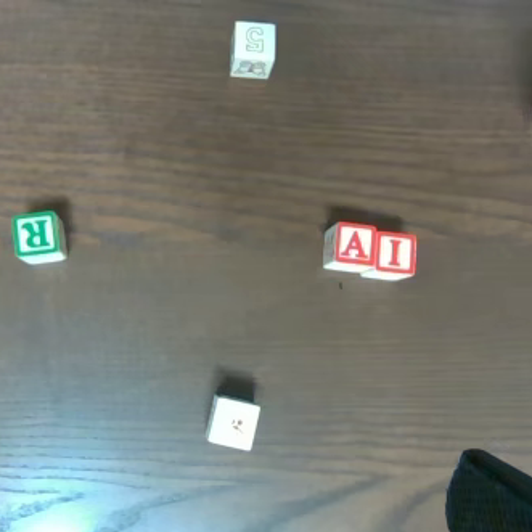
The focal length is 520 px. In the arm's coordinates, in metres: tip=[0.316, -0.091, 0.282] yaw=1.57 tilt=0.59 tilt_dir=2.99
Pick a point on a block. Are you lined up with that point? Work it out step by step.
Block: pixel (253, 61)
Where the gripper would land: (164, 385)
Error right in the image ≈ 0.061 m
Error up in the image ≈ 0.239 m
Image right, in the arm's axes = (cos(yaw), sin(yaw)) = (cos(1.57), sin(1.57)) = (0.001, 1.000)
Image up, in the arm's axes = (-sin(yaw), cos(yaw)) = (-1.000, 0.001)
Move = error right · image right + error up · image up = 0.061 · (0.001, 1.000) + 0.239 · (-1.000, 0.001) = (-0.239, 0.061) m
Target = tip + move = (0.316, -0.091) + (-0.239, 0.061) = (0.077, -0.030) m
Length of the move = √((-0.239)² + 0.061²) = 0.247 m
Lined up (within 0.02 m)? 0.247 ≥ 0.02, so no
